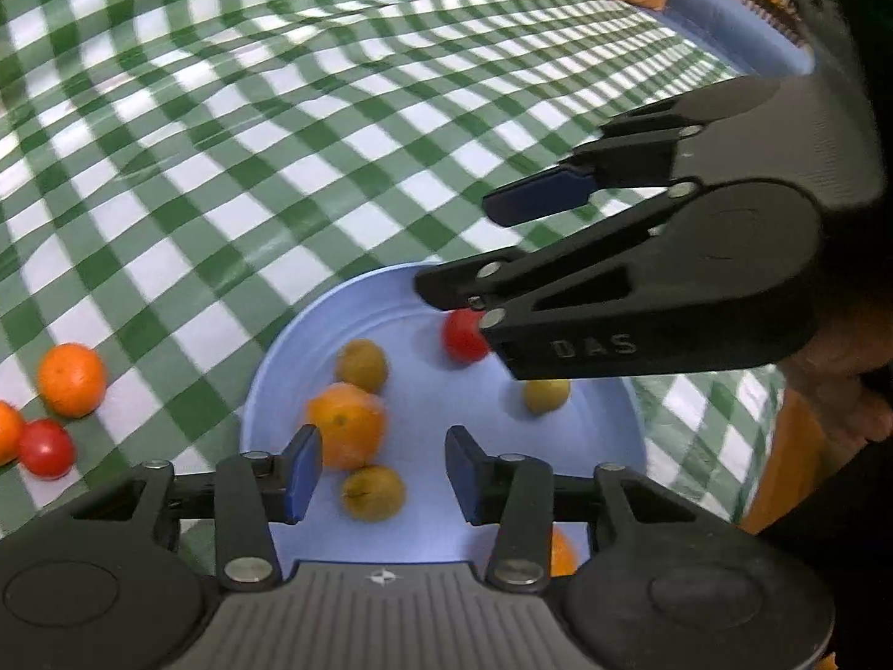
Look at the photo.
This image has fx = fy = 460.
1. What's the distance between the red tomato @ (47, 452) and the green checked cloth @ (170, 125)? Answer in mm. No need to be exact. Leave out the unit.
260
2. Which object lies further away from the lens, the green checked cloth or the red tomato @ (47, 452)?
green checked cloth
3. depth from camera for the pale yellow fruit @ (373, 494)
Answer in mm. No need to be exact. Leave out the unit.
185
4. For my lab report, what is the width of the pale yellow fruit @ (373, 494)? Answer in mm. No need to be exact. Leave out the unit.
28
